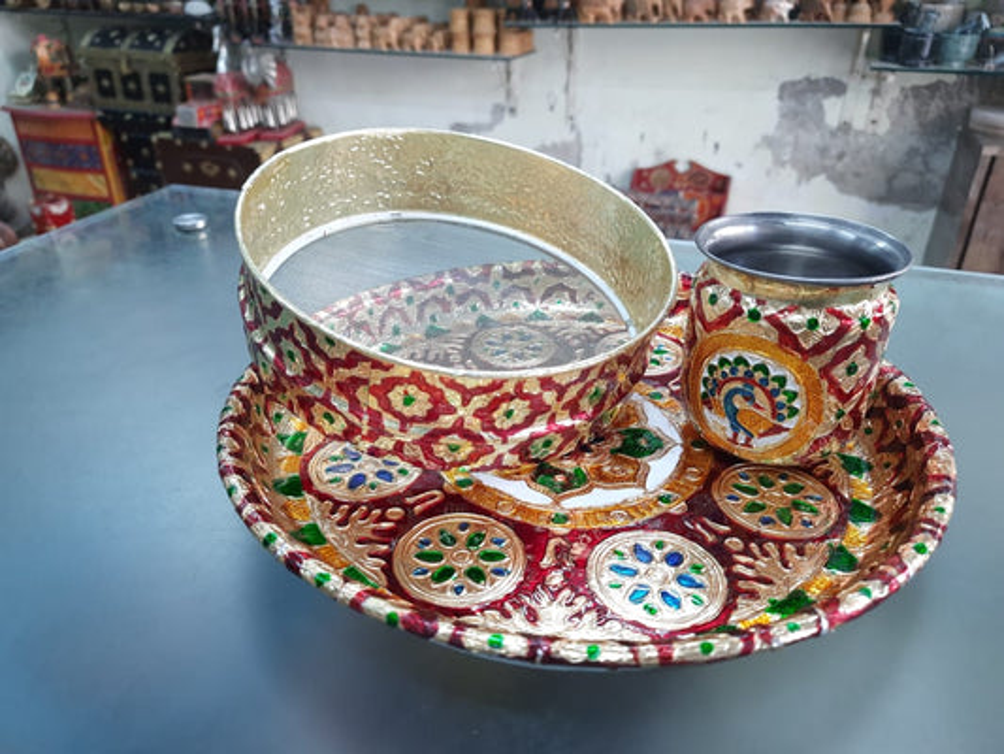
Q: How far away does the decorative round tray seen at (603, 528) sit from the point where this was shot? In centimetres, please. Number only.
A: 42.9
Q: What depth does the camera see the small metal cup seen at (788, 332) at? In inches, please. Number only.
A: 16.6
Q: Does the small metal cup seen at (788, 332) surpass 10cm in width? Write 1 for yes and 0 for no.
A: 0
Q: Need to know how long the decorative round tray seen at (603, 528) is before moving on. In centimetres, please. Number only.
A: 27.8
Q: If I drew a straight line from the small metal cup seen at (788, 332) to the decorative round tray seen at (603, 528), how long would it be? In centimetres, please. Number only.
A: 10.8
